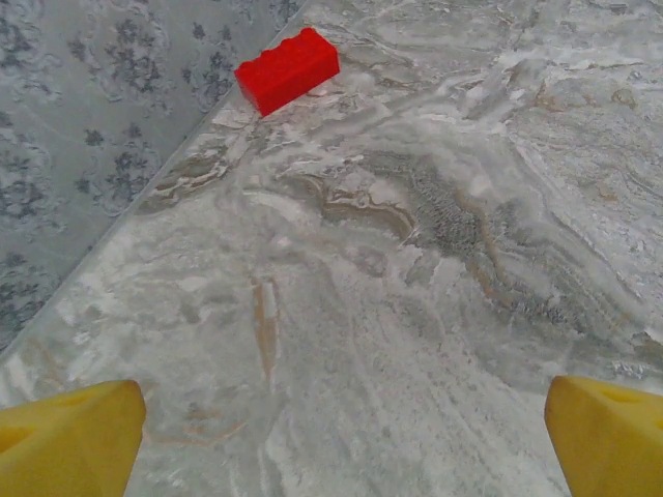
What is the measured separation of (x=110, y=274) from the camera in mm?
230

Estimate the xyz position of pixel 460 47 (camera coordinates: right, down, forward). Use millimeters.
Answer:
(86, -140, 280)

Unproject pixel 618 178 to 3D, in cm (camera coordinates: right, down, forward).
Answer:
(15.3, -3.8, 21.8)

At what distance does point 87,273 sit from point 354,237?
15.5 cm

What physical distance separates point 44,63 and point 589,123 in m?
0.314

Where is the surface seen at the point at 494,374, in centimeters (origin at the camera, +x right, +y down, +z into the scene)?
(7.1, 5.6, 18.1)

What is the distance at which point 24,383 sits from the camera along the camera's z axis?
206 mm

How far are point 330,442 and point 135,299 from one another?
0.130m

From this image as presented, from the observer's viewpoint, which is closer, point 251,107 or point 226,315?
point 226,315

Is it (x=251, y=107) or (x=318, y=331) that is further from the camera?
(x=251, y=107)

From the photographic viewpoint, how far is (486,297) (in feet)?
0.648

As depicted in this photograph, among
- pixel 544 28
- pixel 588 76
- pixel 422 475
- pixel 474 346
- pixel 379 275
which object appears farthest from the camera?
pixel 544 28

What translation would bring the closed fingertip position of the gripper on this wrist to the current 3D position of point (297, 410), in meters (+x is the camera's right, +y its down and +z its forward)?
(-0.019, 0.038, 0.092)

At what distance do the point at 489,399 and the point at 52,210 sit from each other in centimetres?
27.8

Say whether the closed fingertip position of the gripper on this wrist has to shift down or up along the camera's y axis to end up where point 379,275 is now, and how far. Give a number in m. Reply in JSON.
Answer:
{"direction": "up", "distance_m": 0.021}

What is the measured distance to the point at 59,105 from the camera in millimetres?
238

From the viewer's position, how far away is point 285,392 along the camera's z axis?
0.189m

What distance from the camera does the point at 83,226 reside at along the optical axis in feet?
0.932

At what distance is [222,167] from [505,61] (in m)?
0.199

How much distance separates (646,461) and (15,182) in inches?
11.79

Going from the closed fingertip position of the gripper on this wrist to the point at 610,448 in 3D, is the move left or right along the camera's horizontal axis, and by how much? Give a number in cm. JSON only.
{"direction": "right", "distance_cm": 4.7}

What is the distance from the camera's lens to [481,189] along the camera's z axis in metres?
0.225

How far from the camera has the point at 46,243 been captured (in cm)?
26.4

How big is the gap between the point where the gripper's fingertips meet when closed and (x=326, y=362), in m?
0.102

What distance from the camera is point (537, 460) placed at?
0.164m

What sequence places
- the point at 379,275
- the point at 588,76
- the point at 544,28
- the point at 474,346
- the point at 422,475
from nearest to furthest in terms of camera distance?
the point at 422,475 < the point at 474,346 < the point at 379,275 < the point at 588,76 < the point at 544,28

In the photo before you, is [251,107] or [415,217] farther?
[251,107]
